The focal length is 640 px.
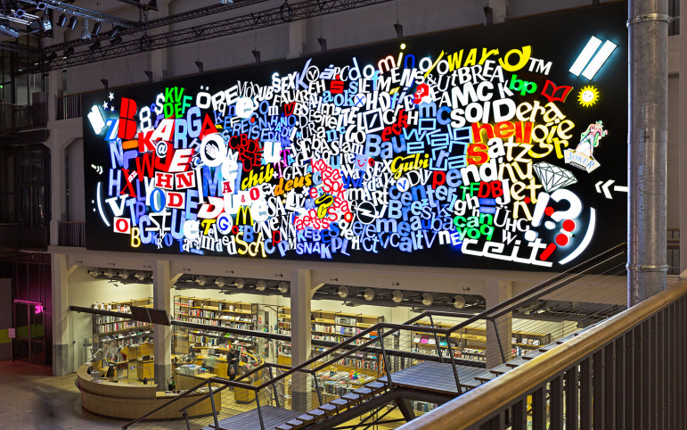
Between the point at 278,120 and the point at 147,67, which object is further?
the point at 147,67

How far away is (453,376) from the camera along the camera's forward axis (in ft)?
25.4

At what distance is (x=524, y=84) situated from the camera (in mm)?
10526

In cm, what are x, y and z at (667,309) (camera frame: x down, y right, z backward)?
(46, 160, -317)

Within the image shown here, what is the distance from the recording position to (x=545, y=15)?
10256 millimetres

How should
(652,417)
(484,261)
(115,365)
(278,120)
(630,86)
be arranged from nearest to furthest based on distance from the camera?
(652,417) < (630,86) < (484,261) < (278,120) < (115,365)

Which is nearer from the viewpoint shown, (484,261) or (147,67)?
(484,261)

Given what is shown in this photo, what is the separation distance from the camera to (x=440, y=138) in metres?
11.3

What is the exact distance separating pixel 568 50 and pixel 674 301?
7.71 metres

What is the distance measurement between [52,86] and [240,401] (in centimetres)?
1148

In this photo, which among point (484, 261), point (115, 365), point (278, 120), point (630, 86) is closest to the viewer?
point (630, 86)

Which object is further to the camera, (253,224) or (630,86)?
(253,224)

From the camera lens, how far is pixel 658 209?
3.55 m

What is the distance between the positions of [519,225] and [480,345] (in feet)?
10.5

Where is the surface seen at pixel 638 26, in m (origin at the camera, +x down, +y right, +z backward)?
(-1.04, 1.62, -3.54)

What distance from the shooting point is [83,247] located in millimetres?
18235

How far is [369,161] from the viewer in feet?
39.8

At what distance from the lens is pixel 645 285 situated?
3.56 meters

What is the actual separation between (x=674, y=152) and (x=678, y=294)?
7.92 m

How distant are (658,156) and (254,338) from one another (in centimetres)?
1361

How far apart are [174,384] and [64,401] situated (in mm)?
3183

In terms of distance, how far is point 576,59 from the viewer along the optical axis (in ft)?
32.9

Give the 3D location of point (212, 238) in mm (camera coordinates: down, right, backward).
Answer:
(536, -2969, -14622)
